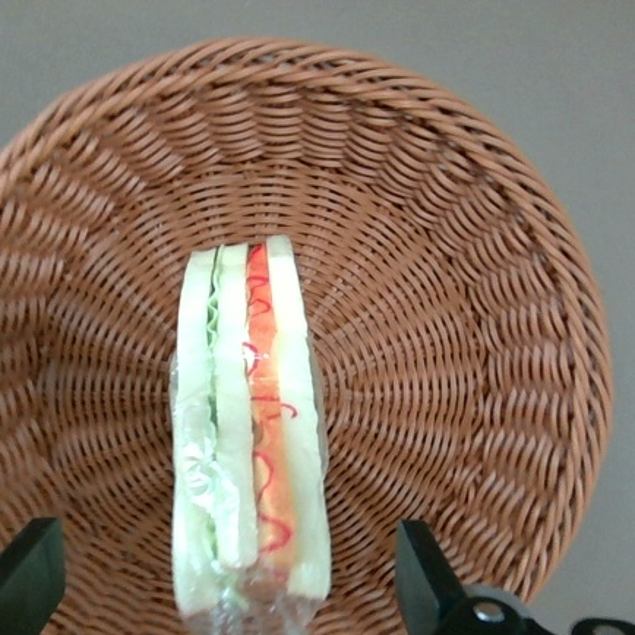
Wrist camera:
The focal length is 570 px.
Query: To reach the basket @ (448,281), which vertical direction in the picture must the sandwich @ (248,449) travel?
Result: up
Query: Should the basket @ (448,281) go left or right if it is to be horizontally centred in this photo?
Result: left
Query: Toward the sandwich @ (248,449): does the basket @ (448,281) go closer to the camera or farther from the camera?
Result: closer
